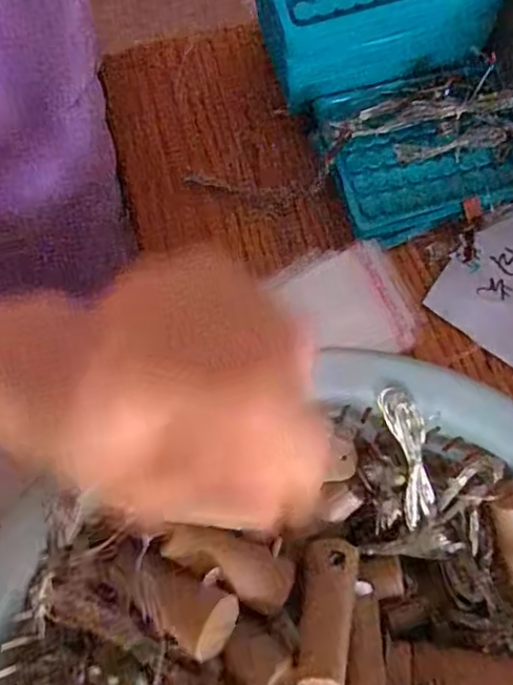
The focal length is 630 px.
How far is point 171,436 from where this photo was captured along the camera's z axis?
0.147 metres

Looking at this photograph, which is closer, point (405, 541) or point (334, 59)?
point (405, 541)

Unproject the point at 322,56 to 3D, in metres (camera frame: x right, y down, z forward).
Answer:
(0.038, -0.166, 0.339)

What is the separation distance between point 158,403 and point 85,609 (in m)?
0.148

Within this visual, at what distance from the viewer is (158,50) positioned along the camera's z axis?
1.341 feet

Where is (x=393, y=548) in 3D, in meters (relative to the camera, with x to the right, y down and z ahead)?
(0.059, 0.085, 0.283)

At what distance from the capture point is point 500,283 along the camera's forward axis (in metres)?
0.376

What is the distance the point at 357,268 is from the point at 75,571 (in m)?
0.216

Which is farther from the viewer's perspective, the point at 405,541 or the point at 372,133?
the point at 372,133

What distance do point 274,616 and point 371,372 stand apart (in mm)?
98

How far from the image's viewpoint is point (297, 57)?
0.337 metres

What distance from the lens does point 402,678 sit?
271mm

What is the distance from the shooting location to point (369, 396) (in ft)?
0.861

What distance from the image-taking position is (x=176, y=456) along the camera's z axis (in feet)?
0.489

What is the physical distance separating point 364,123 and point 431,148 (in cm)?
4.5

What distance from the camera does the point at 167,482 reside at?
0.506 feet

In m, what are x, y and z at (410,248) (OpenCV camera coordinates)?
(0.095, -0.059, 0.376)

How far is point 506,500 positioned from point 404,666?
0.255 ft

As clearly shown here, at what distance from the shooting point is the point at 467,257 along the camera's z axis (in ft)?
1.227

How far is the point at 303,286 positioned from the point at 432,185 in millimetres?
101
